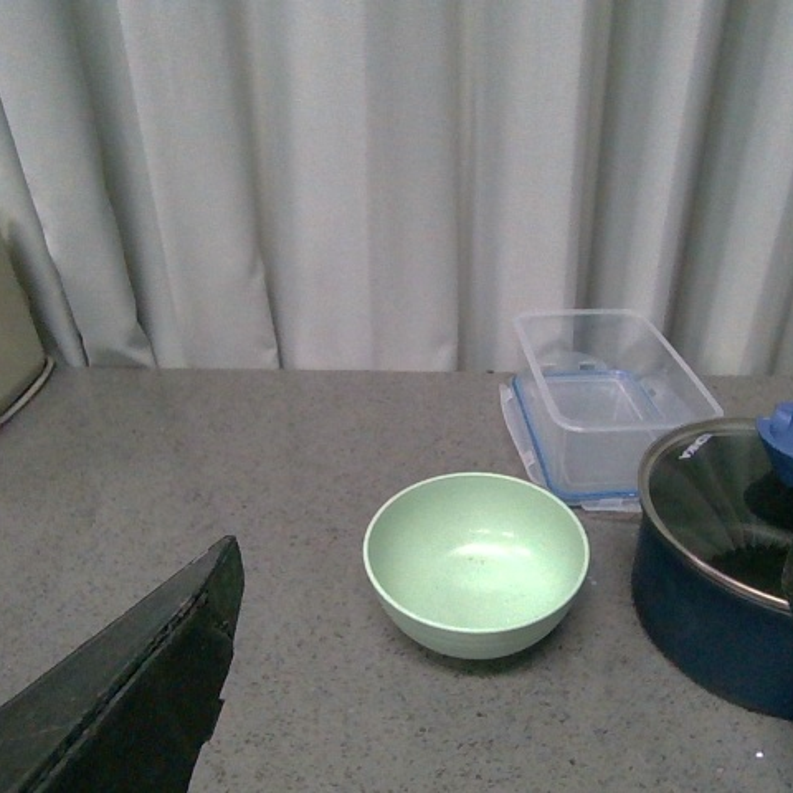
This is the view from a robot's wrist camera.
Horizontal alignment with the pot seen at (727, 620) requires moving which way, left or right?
right

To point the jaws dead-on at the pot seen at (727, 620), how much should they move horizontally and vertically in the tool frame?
right by 0.137 metres, down by 0.197 metres

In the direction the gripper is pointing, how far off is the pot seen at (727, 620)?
0.162 metres

